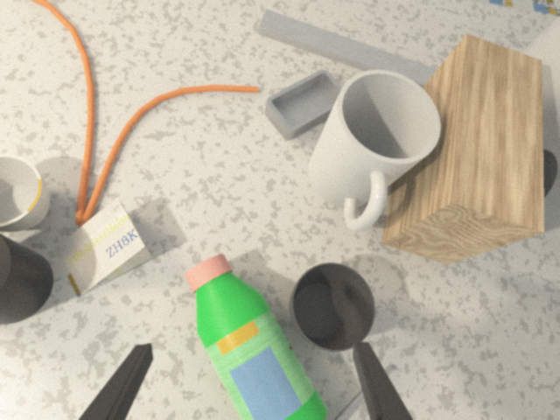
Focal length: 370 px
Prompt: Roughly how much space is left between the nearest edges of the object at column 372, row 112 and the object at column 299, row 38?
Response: 3.4 in

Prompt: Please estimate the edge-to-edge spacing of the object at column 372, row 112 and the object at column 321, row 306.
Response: 1.1 in

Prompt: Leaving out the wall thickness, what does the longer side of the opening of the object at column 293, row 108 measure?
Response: 2.4 in

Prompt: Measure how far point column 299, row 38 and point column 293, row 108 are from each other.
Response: 3.1 in

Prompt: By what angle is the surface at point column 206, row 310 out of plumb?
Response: 44°

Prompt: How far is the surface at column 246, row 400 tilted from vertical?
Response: 46°

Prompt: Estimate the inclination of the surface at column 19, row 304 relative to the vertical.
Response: 0°

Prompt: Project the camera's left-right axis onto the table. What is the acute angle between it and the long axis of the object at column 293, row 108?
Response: 37°

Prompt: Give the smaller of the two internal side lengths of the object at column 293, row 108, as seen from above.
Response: 1.2 in

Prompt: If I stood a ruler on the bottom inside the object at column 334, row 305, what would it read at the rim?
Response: 1.5 in

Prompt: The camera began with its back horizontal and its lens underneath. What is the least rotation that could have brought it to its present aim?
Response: 22°

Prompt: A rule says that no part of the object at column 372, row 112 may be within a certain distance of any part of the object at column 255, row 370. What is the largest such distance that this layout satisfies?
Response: 3.1 in

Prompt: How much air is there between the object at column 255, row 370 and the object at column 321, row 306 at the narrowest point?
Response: 0.3 in

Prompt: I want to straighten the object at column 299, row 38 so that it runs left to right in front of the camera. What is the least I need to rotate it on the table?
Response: 15°

